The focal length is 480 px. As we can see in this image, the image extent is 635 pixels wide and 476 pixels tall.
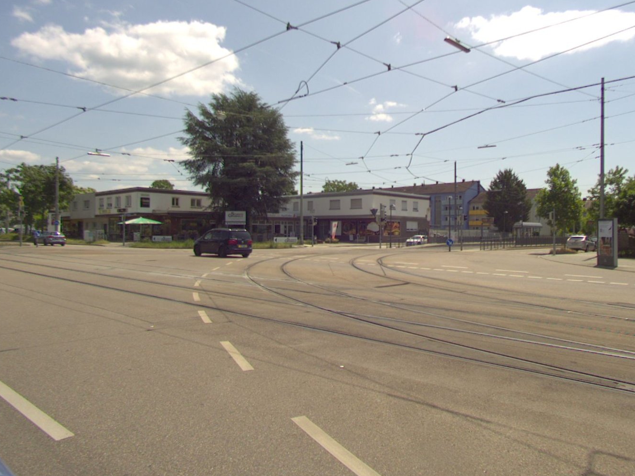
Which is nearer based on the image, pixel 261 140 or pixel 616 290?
pixel 616 290

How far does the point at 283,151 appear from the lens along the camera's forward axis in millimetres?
61113

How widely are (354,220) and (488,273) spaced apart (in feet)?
165

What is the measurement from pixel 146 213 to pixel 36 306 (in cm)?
5831

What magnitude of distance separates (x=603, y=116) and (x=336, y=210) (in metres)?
41.2

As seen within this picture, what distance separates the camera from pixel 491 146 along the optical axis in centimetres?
3722

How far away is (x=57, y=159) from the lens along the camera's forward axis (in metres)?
65.4

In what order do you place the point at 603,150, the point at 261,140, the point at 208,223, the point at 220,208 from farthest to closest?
the point at 208,223 > the point at 220,208 > the point at 261,140 > the point at 603,150

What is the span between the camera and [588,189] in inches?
2020

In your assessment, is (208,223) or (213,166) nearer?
(213,166)

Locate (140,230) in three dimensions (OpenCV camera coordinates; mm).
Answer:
(-25566, -1091, 71813)

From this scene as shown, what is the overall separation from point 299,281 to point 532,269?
37.6 ft

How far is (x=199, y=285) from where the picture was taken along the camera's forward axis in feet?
44.8

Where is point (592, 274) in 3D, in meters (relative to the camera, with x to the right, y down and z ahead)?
(11.06, 1.42, 18.33)

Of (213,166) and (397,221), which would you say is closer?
(213,166)

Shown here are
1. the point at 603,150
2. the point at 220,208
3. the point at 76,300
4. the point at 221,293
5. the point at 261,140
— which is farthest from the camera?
the point at 220,208

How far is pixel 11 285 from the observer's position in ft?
45.4

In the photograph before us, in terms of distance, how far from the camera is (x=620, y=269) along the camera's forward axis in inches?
811

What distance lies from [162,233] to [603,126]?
53.9 meters

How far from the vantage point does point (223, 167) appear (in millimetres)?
61833

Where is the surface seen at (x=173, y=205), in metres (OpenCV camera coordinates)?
(-20.81, -4.72, 71.64)

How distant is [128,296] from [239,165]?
4390 centimetres

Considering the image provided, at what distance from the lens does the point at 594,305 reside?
31.4 feet
